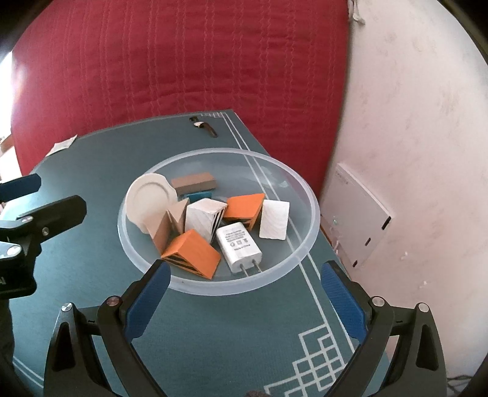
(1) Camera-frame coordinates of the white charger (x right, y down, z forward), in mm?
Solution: (-4, 35, 166)
